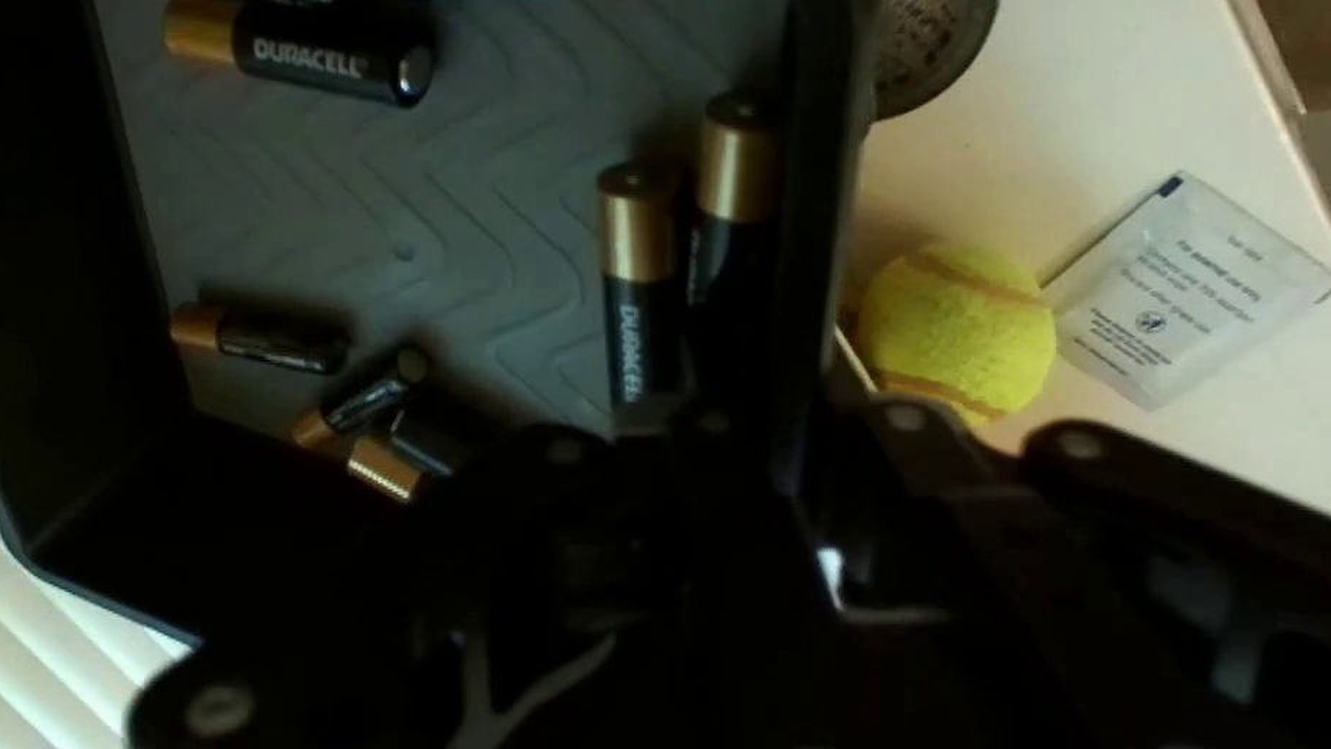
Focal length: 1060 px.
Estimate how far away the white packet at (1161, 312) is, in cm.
35.0
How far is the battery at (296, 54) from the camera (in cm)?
16.7
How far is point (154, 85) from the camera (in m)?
0.210
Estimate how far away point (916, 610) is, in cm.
10.5
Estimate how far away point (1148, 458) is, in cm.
11.9
